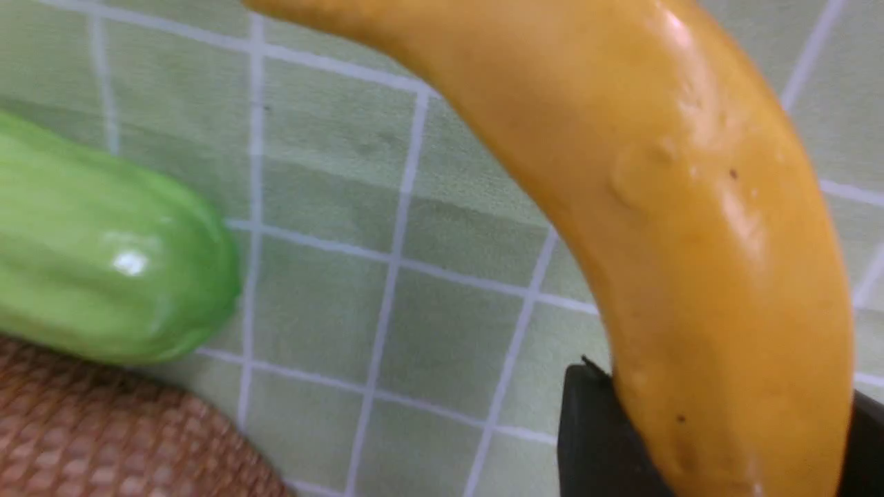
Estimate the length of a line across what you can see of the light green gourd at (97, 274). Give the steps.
True size ≈ 5.5 cm
Opposite edges: (72, 354), (132, 164)
Apparent size = √((132 − 72)² + (354 − 164)²) = 199 px
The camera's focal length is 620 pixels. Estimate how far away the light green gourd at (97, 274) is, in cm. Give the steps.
Depth = focal length × true size ÷ apparent size = 620 × 5.5 ÷ 199 = 17.1 cm
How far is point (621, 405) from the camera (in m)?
0.091
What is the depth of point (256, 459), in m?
0.218
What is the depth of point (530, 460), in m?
0.206
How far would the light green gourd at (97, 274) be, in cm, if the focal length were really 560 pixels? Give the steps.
Depth = focal length × true size ÷ apparent size = 560 × 5.5 ÷ 199 = 15.5 cm
